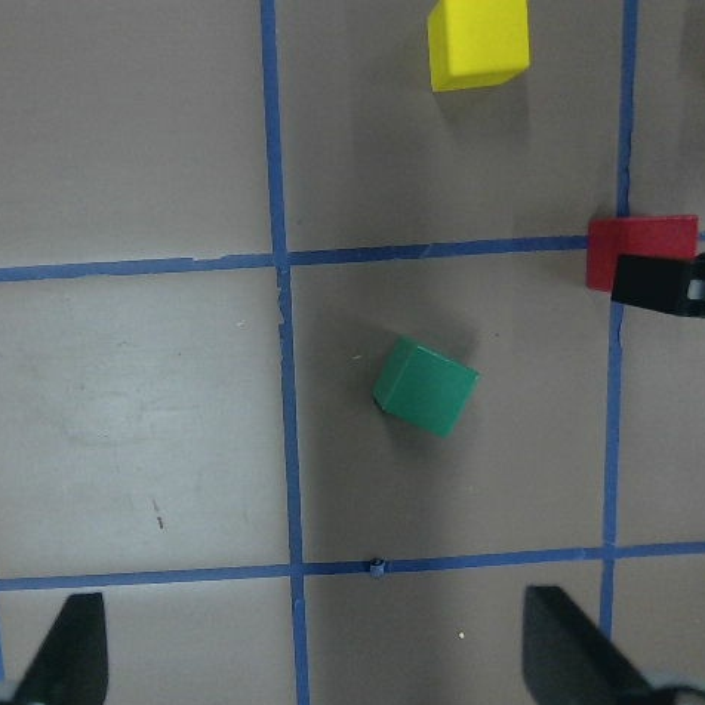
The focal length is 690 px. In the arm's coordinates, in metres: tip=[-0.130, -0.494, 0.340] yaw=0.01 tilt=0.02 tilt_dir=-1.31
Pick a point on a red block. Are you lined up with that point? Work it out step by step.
Red block: pixel (671, 237)
Where the gripper would land: (274, 375)
Offset right in the picture ≈ 0.253 m
Offset up in the picture ≈ 0.091 m
Picture right, in the arm's axes = (cos(yaw), sin(yaw)) = (cos(0.01), sin(0.01)) = (1.000, 0.010)
Picture up, in the arm's axes = (-sin(yaw), cos(yaw)) = (-0.010, 1.000)
Move = offset right · picture right + offset up · picture up = 0.253 · (1.000, 0.010) + 0.091 · (-0.010, 1.000) = (0.252, 0.094) m
New position = tip + move = (-0.130, -0.494) + (0.252, 0.094) = (0.122, -0.400) m
Length of the move = √(0.252² + 0.094²) = 0.269 m
Lined up (within 0.02 m)? 0.269 ≥ 0.02, so no
